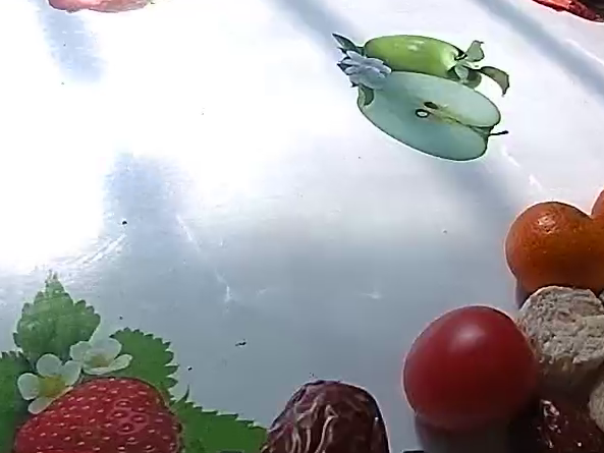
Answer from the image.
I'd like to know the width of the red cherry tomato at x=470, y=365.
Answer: 31 mm.
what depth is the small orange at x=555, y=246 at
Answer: 166 mm.
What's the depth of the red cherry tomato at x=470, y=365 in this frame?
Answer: 139 mm.
